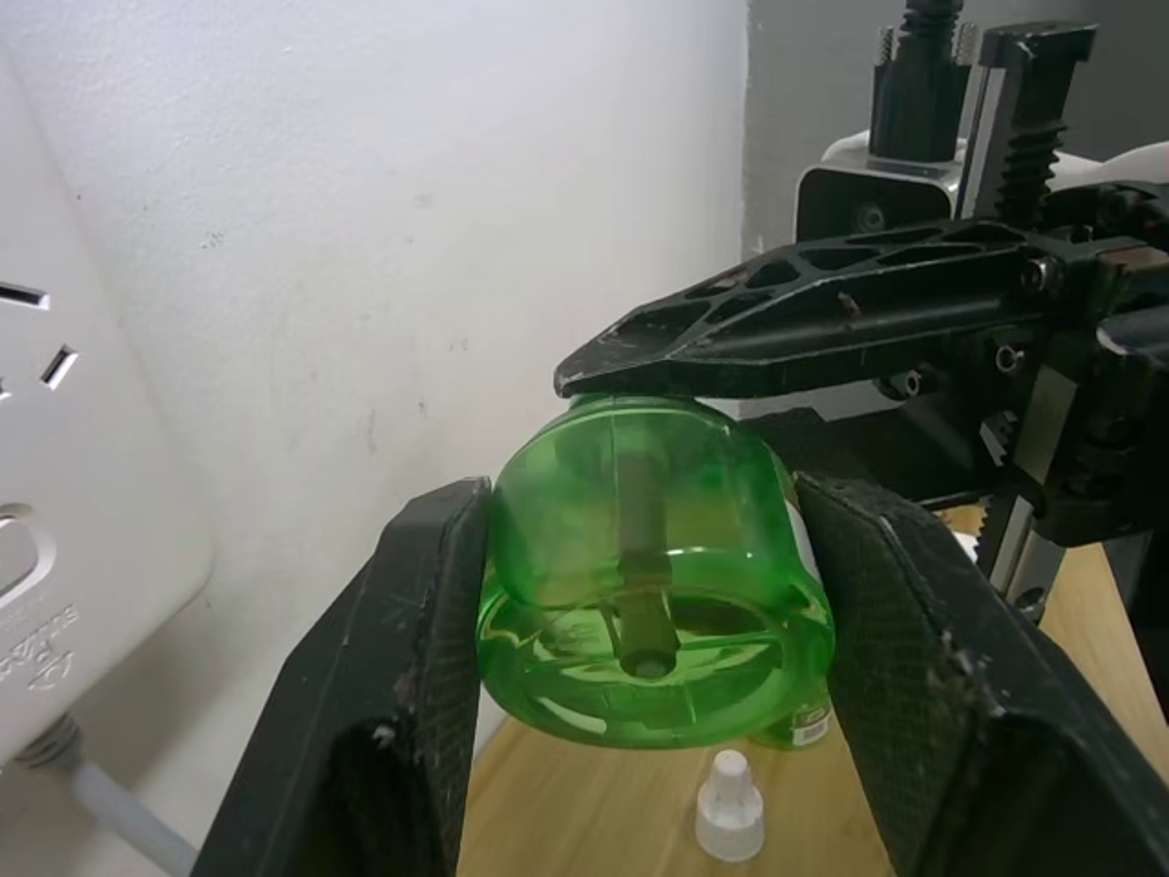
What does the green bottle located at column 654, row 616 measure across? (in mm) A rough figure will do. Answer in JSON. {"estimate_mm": 38}
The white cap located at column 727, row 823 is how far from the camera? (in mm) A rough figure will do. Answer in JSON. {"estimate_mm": 267}
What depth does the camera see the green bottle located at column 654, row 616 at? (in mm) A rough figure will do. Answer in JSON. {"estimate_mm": 78}
